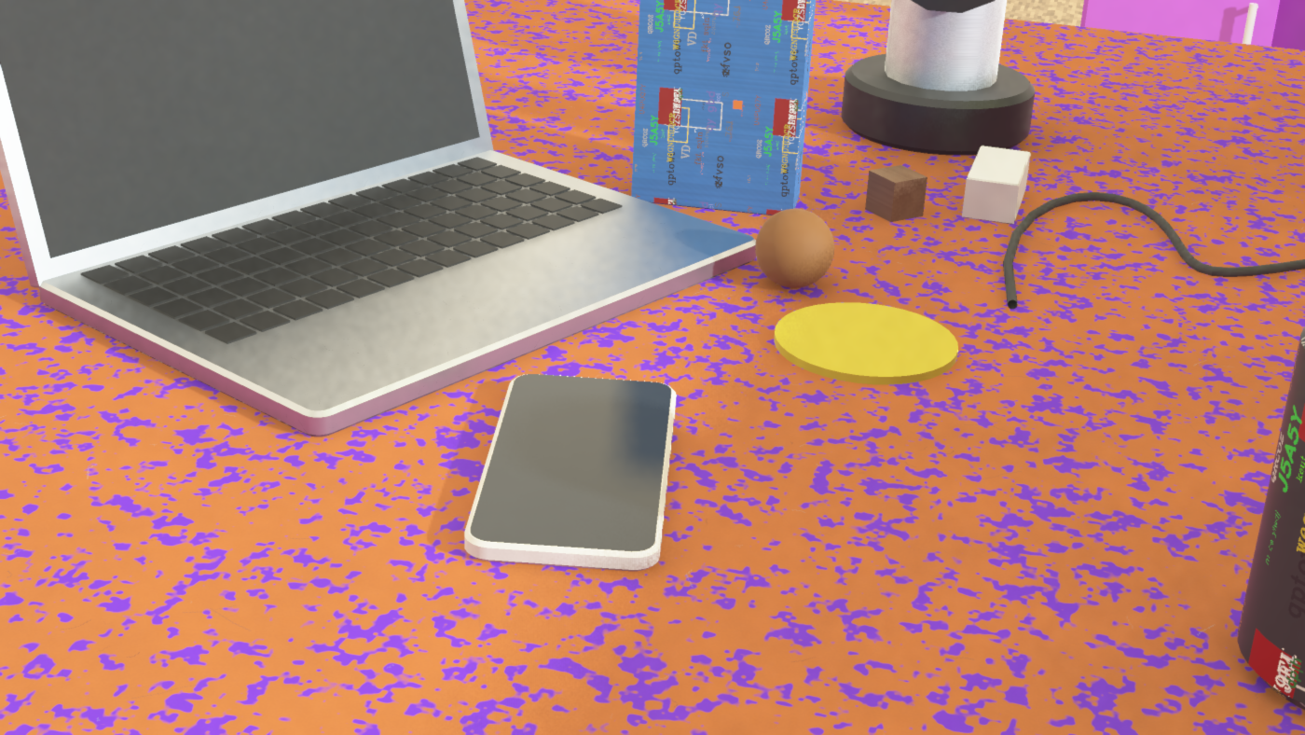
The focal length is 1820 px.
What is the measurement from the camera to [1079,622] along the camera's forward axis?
0.647m

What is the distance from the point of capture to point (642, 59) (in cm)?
99.6

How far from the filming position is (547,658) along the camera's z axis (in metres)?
0.611

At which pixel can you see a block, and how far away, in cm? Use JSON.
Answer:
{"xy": [896, 193], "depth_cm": 101.3}

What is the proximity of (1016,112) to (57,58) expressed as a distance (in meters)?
0.580

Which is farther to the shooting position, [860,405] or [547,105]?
[547,105]

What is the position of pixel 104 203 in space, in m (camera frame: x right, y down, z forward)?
(-0.264, -0.079, 0.878)

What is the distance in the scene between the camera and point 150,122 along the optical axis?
0.895 meters

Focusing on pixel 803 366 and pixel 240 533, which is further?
pixel 803 366

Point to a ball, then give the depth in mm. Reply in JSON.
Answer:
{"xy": [794, 248], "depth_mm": 898}

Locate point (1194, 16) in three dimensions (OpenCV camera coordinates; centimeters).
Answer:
(74.4, -48.2, 250.4)

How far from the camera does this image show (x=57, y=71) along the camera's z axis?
857 mm

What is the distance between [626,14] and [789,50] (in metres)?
0.469

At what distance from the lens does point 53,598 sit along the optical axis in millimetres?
631

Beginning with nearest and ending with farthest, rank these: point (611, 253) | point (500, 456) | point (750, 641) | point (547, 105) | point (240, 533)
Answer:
point (750, 641) < point (240, 533) < point (500, 456) < point (611, 253) < point (547, 105)

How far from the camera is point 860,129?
115.5cm

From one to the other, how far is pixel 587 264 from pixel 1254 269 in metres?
0.356

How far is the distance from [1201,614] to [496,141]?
0.593 metres

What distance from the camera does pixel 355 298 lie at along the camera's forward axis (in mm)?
854
